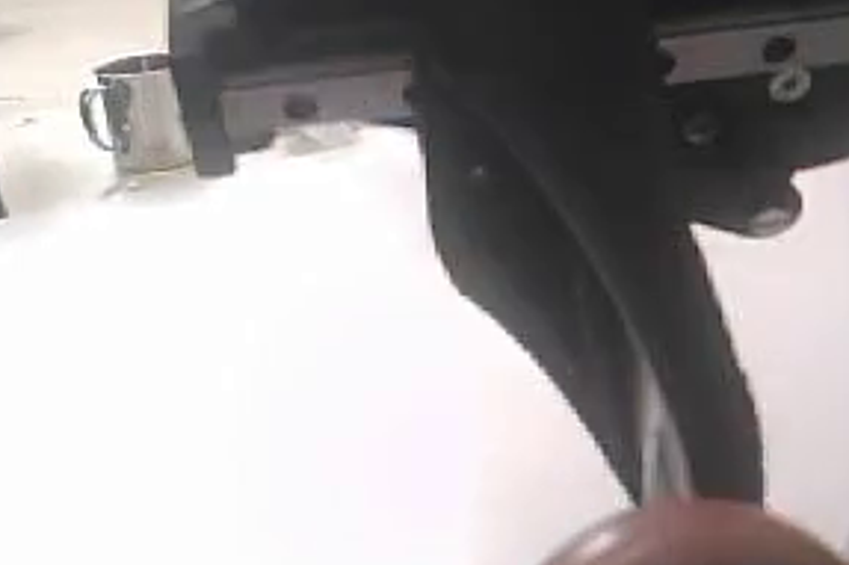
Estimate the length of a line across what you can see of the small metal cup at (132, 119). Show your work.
Actual size ≈ 9.9 cm
Opposite edges: (119, 59), (144, 171)
Apparent size = √((144 - 119)² + (171 - 59)²) = 115 px
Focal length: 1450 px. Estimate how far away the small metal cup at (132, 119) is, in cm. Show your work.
Depth = focal length · actual size / apparent size = 1450 · 9.9 / 115 = 124.8 cm
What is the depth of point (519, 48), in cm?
17.6
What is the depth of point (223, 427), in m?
0.762
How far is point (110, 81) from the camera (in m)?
1.235
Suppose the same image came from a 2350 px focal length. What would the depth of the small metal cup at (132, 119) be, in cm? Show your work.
Depth = focal length · actual size / apparent size = 2350 · 9.9 / 115 = 202.3 cm
